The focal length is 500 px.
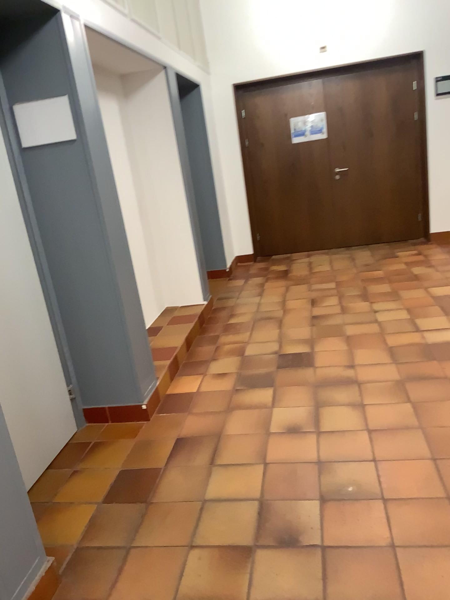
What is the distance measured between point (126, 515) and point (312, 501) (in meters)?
0.78

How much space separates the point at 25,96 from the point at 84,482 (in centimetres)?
192

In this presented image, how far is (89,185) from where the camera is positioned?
2.55 meters

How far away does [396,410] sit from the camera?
2.58m

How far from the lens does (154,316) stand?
4484 mm

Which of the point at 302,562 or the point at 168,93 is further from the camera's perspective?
the point at 168,93

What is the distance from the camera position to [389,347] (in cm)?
333

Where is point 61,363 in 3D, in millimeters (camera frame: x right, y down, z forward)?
(-902, 387, 2742)

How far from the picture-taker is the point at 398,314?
12.7ft

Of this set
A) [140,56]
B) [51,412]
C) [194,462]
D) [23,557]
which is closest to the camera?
[23,557]

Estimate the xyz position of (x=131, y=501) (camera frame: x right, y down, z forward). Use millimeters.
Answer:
(-409, 919, 2188)

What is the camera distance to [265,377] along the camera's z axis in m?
3.19

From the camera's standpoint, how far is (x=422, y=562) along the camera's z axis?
167 cm

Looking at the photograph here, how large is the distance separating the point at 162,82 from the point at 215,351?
226 cm

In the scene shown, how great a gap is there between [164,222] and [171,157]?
580mm

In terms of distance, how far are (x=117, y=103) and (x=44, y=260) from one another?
2.09 meters

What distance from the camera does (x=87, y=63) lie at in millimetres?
2562

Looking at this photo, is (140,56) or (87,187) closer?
(87,187)

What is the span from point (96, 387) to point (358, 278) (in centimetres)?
299

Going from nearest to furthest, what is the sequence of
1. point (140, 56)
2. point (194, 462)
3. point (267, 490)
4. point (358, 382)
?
point (267, 490) → point (194, 462) → point (358, 382) → point (140, 56)

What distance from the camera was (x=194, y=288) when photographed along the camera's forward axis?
464 centimetres

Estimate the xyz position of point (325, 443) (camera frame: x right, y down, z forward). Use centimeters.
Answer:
(49, 72, 240)

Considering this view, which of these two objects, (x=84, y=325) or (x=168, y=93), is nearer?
(x=84, y=325)
